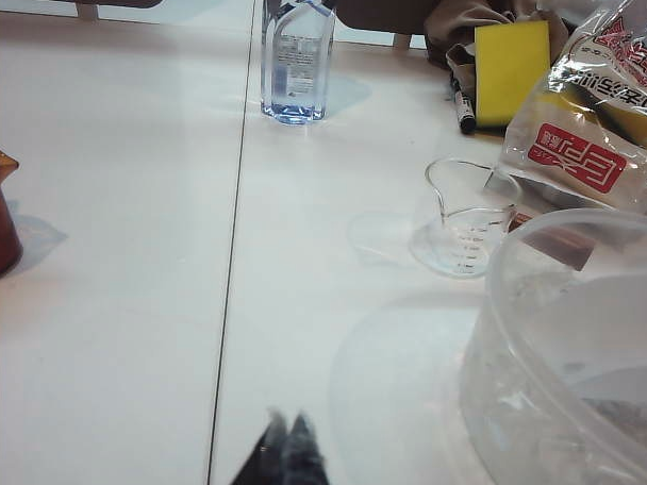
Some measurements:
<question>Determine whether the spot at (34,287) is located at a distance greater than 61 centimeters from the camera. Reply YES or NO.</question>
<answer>NO.</answer>
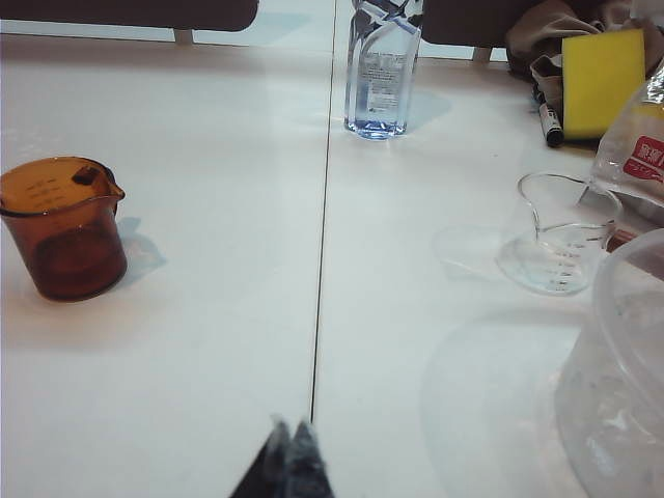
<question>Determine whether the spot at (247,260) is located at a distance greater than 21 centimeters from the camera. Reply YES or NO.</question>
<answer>YES.</answer>
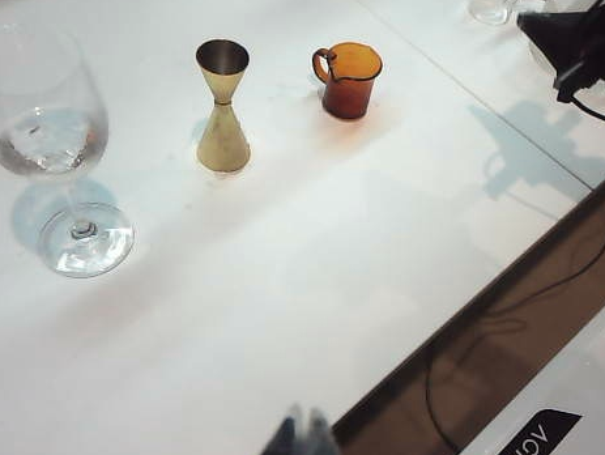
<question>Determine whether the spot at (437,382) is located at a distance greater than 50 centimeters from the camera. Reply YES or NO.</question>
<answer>YES.</answer>
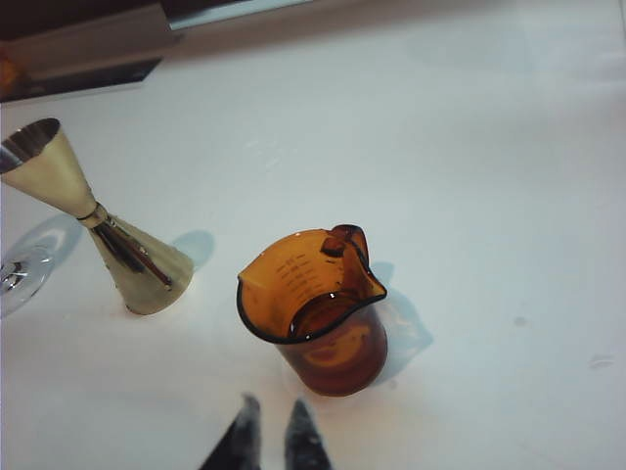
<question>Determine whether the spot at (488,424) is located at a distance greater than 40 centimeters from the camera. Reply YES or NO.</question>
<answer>NO.</answer>
